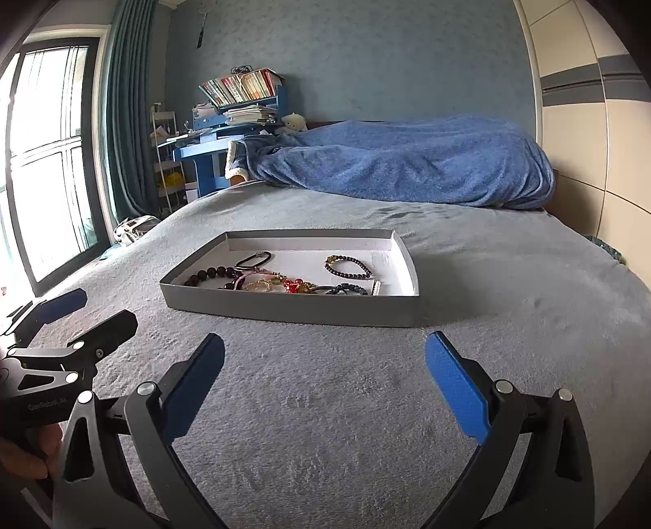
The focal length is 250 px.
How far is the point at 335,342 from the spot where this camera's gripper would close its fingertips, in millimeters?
96

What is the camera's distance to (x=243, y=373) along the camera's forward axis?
18.6cm

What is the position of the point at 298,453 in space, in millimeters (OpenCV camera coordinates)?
(-15, 115, 123)

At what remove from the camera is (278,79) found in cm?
138.2

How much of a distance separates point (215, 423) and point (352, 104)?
1.80 meters

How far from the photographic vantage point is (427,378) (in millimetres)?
173

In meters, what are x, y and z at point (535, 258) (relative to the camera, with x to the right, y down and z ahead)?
(0.408, -0.016, 0.352)

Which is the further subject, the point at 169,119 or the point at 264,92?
the point at 169,119

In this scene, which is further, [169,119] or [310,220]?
[169,119]

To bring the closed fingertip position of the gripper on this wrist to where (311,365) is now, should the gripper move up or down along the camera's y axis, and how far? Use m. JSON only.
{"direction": "down", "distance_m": 0.044}

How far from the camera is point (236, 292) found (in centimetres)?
23.5

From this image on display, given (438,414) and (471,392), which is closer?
(471,392)

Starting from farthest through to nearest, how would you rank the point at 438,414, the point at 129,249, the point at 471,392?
the point at 129,249 → the point at 438,414 → the point at 471,392

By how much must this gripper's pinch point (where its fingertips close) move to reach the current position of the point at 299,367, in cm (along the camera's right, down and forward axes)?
(-2.0, 4.6, 6.4)

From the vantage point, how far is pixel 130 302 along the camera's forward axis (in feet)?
0.90

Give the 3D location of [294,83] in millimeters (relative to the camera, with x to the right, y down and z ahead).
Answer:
(-202, -1314, 1439)

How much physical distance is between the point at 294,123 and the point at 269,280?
1.52 meters

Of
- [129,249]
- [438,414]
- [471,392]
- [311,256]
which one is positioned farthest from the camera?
[129,249]

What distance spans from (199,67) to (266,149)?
149.9 centimetres

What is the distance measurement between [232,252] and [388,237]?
0.26 metres

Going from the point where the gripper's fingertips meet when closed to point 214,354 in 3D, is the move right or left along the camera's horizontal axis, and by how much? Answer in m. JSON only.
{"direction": "left", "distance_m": 0.048}

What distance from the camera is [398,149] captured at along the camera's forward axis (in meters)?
0.88

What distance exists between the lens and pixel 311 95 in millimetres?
1462

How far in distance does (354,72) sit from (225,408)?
1.88 meters

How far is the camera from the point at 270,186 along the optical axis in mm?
996

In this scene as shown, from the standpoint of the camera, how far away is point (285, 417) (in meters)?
0.15

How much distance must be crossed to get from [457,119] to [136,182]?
7.155 ft
